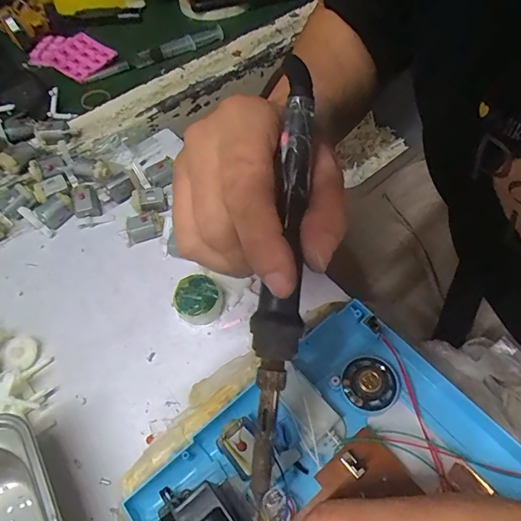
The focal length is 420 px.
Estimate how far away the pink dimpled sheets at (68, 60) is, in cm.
46.6
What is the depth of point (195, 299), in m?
0.28
